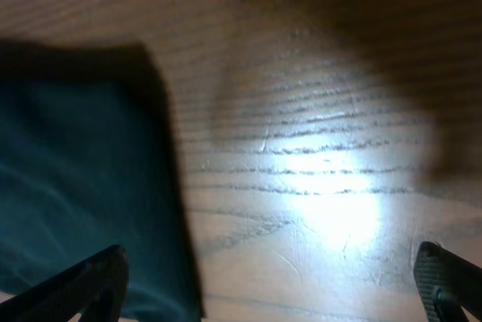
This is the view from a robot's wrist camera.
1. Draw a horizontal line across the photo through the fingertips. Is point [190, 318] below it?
yes
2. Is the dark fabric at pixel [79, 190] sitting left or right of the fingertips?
left
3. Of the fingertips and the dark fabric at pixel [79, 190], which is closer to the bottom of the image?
the fingertips
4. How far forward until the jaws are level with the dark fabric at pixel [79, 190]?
6.2 centimetres
